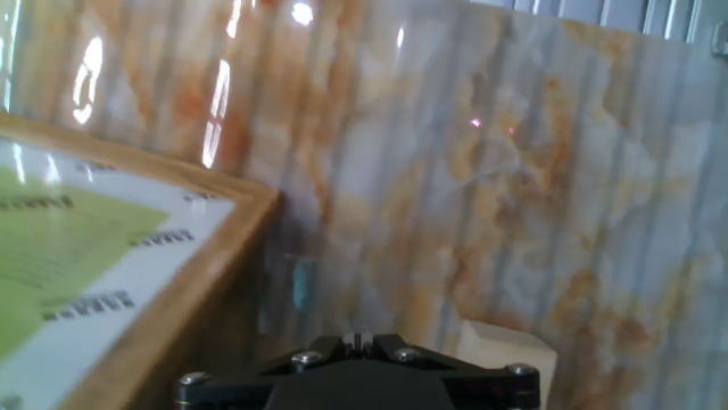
Estimate depth: the surface at (36, 91).

The camera is 424 millimeters from the surface at (36, 91).

Estimate depth: the surface at (576, 238).

The camera is 444 millimeters from the surface at (576, 238).

Estimate depth: the surface at (542, 128).

The camera is 443 millimeters from the surface at (542, 128).

